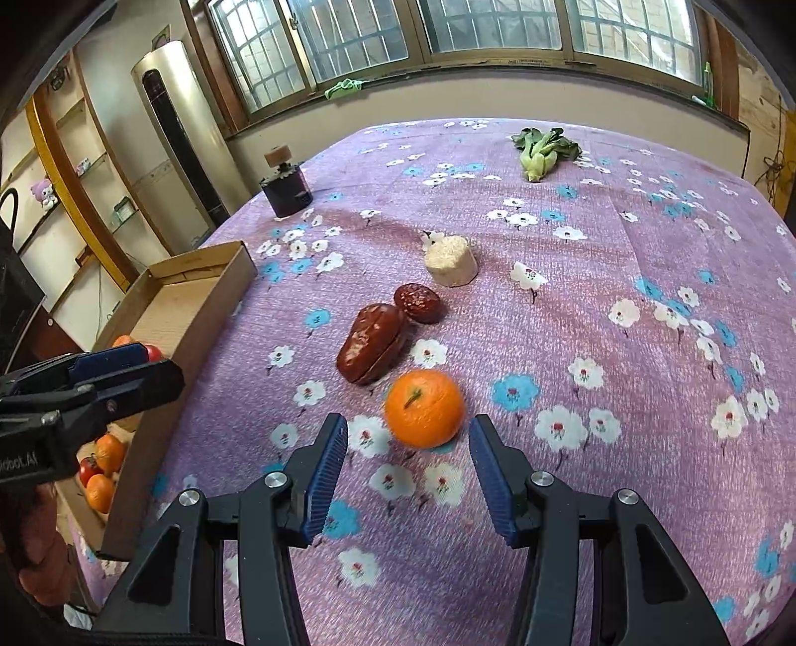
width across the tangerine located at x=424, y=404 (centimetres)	4
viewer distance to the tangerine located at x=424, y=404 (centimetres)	12
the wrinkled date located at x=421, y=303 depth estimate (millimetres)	178
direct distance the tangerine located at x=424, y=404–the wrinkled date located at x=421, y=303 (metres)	0.07
